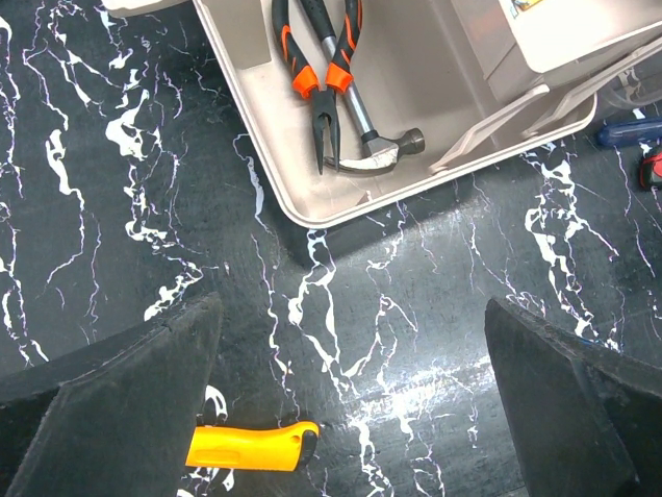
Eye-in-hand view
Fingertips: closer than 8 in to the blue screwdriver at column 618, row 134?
no
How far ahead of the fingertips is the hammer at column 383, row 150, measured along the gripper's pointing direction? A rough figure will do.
21 cm
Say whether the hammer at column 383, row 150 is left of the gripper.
no
